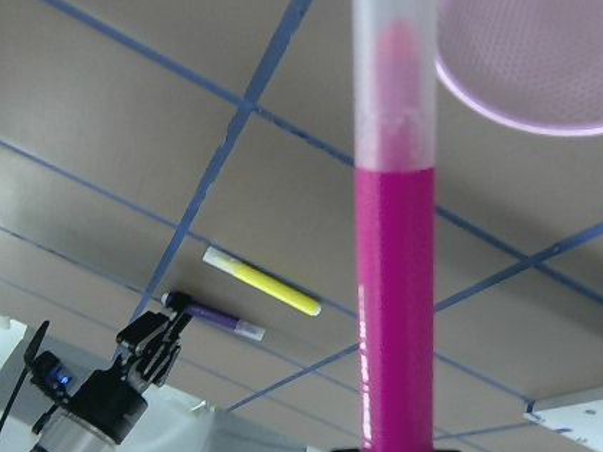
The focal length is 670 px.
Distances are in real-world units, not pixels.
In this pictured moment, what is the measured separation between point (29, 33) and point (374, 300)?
1.412ft

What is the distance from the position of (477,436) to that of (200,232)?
511mm

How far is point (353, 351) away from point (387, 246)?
68.6 cm

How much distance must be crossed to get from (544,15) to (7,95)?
0.449m

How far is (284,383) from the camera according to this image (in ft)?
3.308

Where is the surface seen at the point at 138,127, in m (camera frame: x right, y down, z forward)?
(-0.125, -0.076, 0.532)

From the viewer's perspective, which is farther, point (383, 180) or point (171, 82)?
point (171, 82)

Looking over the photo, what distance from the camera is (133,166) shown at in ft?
1.937

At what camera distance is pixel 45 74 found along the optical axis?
515 mm

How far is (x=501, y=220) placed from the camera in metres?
0.467

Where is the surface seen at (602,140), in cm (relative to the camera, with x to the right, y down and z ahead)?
(16.9, -4.8, 36.8)

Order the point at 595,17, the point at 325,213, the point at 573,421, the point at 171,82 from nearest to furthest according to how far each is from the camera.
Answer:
the point at 595,17
the point at 171,82
the point at 325,213
the point at 573,421

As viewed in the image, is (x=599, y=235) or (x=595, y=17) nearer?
(x=595, y=17)

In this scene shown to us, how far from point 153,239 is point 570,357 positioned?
0.432 metres

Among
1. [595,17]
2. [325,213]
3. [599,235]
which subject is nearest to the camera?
[595,17]

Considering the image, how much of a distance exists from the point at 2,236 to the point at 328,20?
64.7 cm

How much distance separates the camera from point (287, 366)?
92.7 centimetres

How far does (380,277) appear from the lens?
127 mm

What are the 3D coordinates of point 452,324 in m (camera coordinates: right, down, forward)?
(0.145, 0.095, 0.634)

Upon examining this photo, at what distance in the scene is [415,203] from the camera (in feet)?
0.402

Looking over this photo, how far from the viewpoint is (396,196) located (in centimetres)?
12.2

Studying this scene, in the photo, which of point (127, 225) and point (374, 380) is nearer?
point (374, 380)

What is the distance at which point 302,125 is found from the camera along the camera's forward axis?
455 mm
